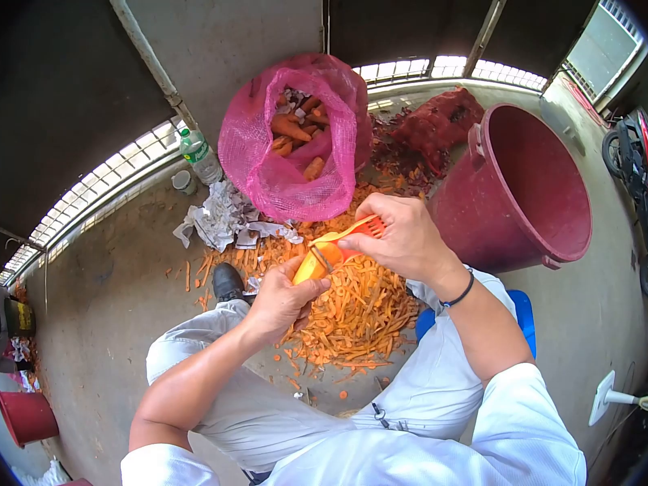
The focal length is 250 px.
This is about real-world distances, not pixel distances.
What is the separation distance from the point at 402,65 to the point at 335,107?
0.801 meters

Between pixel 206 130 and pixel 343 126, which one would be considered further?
pixel 206 130

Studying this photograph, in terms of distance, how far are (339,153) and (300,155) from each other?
0.134 m

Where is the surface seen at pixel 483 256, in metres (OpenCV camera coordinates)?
(0.449, 0.035, 0.596)

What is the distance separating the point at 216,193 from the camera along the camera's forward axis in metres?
0.810

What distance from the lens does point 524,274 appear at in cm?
78.7

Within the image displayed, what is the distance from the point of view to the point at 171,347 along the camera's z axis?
0.324 meters

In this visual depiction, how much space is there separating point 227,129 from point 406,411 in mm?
699

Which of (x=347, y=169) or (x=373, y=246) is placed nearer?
(x=373, y=246)

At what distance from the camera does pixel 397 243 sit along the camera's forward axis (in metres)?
0.259

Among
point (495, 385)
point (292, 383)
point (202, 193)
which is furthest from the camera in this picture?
point (202, 193)

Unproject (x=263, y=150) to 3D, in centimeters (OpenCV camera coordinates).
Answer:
(-13.4, -20.5, 51.3)

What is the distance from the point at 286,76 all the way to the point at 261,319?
1.619 feet

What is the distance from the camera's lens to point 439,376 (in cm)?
35.1

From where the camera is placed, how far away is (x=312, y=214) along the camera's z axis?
0.595 meters

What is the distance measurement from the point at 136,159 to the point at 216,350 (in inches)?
49.30

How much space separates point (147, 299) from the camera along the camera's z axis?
32.46 inches

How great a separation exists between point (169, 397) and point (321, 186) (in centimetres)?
55.6

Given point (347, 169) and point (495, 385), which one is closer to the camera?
point (495, 385)

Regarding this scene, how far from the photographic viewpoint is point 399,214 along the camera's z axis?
25.0cm

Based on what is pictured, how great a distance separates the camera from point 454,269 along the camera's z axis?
0.264 m

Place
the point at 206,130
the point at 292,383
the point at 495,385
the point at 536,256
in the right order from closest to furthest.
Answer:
1. the point at 495,385
2. the point at 536,256
3. the point at 292,383
4. the point at 206,130

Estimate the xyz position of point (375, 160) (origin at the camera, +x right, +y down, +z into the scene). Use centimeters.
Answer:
(21.9, -34.9, 99.5)
